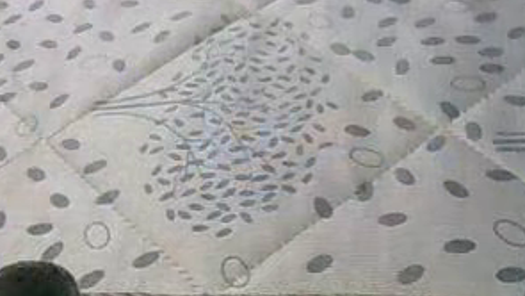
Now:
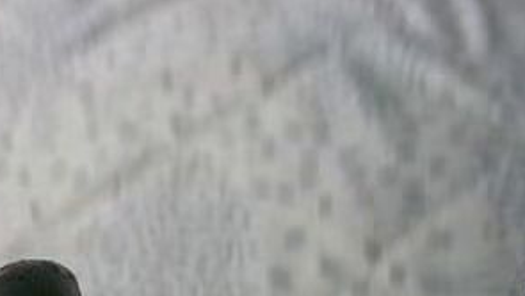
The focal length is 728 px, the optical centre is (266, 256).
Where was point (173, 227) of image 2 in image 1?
[253, 83]
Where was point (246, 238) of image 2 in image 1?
[324, 94]
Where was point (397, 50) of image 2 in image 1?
out of view
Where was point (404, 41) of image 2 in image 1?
out of view
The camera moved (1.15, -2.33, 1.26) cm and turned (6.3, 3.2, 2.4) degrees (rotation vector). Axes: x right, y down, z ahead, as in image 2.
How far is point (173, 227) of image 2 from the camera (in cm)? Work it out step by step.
Same point in image 1: (253, 83)
Lens distortion: small
With the camera's turn undone = (253, 83) rotated by (-6.3, -3.2, -2.4) degrees = (207, 167)
Parallax in y = 167 - 227 = -60 px
Pixels from centre = 167 - 256 = -89 px
Depth = (focal length * move down - pixels from centre * move ahead) / parallax = (728 * (-2.33) - (-89) * 1.26) / (-60) = (-1696.24 - (-112.14)) / (-60) = -1584.1 / (-60) = 26.4 cm
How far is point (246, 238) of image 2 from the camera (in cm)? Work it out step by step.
Same point in image 1: (324, 94)
Lens distortion: small
With the camera's turn undone = (324, 94) rotated by (-6.3, -3.2, -2.4) degrees = (277, 175)
Parallax in y = 175 - 238 = -63 px
Pixels from centre = 175 - 256 = -81 px
Depth = (focal length * move down - pixels from centre * move ahead) / parallax = (728 * (-2.33) - (-81) * 1.26) / (-63) = (-1696.24 - (-102.06)) / (-63) = -1594.18 / (-63) = 25.3 cm
